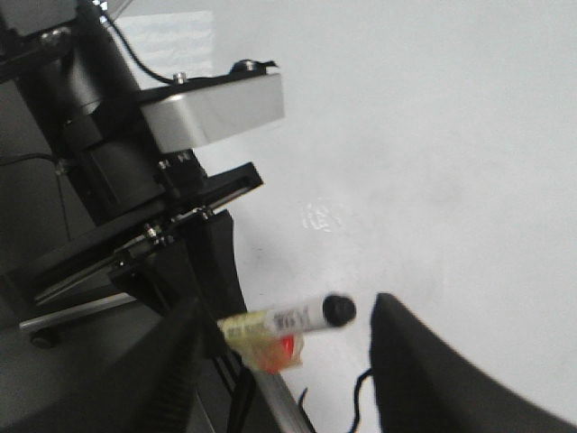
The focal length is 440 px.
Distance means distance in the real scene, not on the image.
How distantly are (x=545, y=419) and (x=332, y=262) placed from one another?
29.8 centimetres

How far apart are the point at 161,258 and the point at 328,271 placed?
17.5 cm

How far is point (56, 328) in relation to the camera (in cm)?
128.5

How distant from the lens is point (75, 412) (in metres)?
0.065

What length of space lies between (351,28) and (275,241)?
0.732 ft

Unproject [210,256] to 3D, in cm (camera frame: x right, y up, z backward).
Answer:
(-4.3, -2.6, -23.5)

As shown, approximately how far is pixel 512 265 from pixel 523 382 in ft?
0.232

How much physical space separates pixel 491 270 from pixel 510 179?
0.065 metres

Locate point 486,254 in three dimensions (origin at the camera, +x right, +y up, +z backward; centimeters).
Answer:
(13.1, -3.2, -30.0)

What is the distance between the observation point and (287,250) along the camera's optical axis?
15.28 inches

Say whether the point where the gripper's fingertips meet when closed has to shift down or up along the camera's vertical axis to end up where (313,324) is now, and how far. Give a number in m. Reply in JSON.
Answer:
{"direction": "down", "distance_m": 0.022}

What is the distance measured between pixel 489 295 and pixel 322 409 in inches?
5.67

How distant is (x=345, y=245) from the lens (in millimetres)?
359

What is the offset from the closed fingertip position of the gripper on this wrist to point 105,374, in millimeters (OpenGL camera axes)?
(-33, 3, 41)

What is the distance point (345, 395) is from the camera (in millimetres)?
319

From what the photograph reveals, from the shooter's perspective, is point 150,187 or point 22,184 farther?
point 22,184

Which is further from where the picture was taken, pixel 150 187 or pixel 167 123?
pixel 150 187

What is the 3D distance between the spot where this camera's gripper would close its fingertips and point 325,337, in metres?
0.236

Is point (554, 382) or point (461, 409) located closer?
point (461, 409)

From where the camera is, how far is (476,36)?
35.9 cm

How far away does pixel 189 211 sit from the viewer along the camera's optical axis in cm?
23.6

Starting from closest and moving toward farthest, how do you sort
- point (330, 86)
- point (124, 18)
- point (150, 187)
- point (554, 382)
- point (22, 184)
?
point (150, 187) → point (554, 382) → point (330, 86) → point (124, 18) → point (22, 184)

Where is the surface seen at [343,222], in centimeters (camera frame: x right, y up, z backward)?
(4.3, -1.3, -36.8)

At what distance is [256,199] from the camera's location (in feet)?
1.402

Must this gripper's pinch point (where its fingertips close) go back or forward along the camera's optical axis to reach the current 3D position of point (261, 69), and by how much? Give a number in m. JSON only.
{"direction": "forward", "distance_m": 0.077}

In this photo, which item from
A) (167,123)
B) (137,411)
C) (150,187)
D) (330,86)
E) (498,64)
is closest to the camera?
(137,411)

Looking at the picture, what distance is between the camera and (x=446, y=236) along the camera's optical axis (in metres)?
0.318
